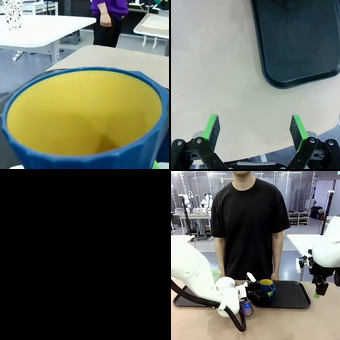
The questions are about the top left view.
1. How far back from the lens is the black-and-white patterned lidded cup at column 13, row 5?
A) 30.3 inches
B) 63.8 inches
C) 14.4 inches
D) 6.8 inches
A
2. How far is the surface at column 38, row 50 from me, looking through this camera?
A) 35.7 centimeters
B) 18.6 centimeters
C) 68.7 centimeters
C
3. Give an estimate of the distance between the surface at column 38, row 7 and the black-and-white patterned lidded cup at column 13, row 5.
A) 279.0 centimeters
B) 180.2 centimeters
A
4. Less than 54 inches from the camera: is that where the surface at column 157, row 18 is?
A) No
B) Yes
A
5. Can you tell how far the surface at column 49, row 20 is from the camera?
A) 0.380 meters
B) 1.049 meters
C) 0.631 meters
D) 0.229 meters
B
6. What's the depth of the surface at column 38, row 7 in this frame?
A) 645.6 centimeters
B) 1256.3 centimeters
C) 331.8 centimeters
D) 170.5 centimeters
C
